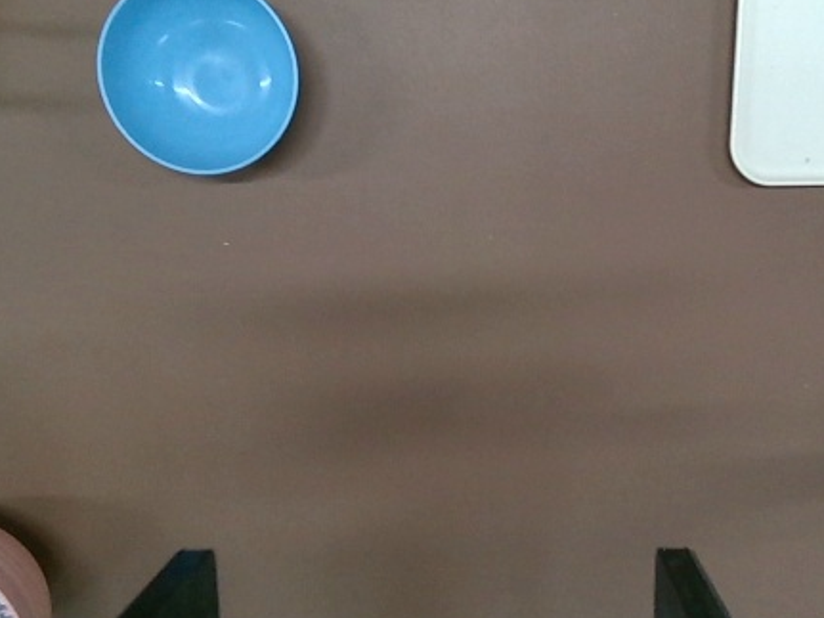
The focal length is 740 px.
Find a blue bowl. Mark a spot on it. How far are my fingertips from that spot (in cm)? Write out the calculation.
Where the fingertips would meet: pixel (439, 564), depth ≈ 16.4 cm
Blue bowl: pixel (197, 60), depth ≈ 53.0 cm
Ahead = object depth - fingertip depth = 53.0 - 16.4 = 36.6 cm
Right of the fingertips ≈ -19.7 cm
Down from the fingertips ≈ -22.3 cm
Total distance = √(ahead² + right² + down²) = √(36.6² + (-19.7)² + (-22.3)²) = 47.2 cm
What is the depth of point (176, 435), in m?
0.606
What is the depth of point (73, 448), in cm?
60.4
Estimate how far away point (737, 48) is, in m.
0.556
